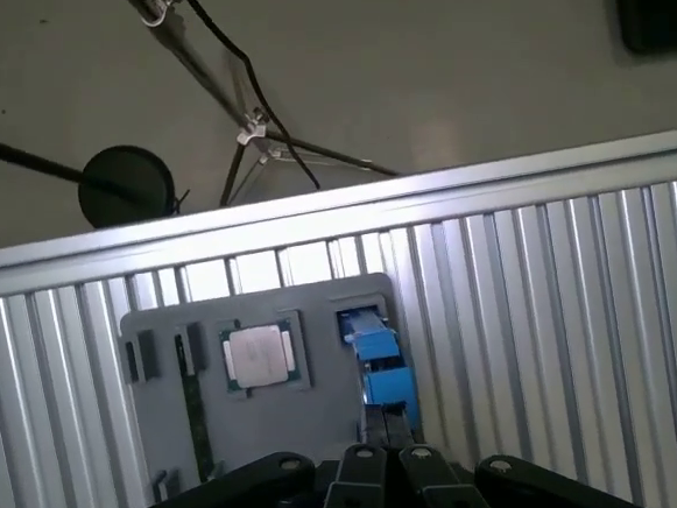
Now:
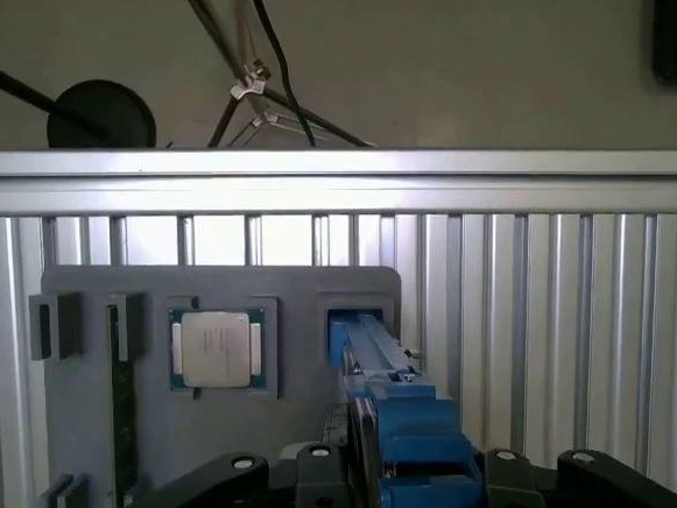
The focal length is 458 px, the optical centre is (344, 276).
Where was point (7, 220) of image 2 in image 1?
[99, 283]
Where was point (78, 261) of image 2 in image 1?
[155, 304]
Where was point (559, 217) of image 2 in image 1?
[519, 210]
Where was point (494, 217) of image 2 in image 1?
[467, 219]
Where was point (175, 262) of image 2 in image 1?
[226, 293]
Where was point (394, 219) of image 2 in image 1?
[389, 233]
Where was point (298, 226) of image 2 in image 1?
[317, 251]
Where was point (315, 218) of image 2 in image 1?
[328, 243]
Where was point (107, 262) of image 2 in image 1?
[176, 301]
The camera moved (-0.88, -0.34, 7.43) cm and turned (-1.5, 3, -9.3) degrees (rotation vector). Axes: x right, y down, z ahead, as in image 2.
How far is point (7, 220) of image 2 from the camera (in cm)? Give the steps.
In image 1: (99, 283)
Lens distortion: small
Corrected for the turn = (99, 283) rotated by (1.5, -3, 9.3) degrees = (70, 228)
Parallax in x = 70 - 7 = 63 px
Pixels from centre = 70 - 344 = -274 px
Depth = (focal length × move right - pixels from centre × move ahead) / parallax = (458 × (-0.88) - (-274) × 7.43) / 63 = (-403.04 - (-2035.82)) / 63 = 1632.78 / 63 = 25.9 cm
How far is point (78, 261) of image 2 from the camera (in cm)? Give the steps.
In image 1: (155, 304)
Lens distortion: small
Corrected for the turn = (155, 304) rotated by (1.5, -3, 9.3) degrees = (125, 259)
Parallax in x = 125 - 78 = 47 px
Pixels from centre = 125 - 344 = -219 px
Depth = (focal length × move right - pixels from centre × move ahead) / parallax = (458 × (-0.88) - (-219) × 7.43) / 47 = (-403.04 - (-1627.17)) / 47 = 1224.13 / 47 = 26.0 cm
